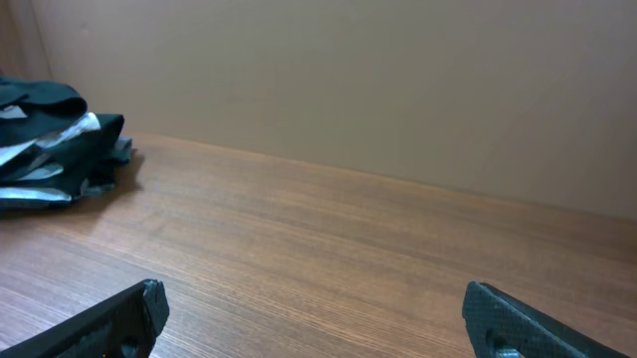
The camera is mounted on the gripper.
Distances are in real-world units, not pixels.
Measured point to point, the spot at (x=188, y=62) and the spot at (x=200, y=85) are 52mm apart.
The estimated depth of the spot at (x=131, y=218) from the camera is 460mm.
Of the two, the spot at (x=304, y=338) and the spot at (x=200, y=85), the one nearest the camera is the spot at (x=304, y=338).
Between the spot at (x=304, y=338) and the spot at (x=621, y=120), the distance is 529mm.
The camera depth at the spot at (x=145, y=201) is 505mm.
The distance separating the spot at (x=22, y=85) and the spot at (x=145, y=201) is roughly 250mm.
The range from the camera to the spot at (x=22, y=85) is 482mm.
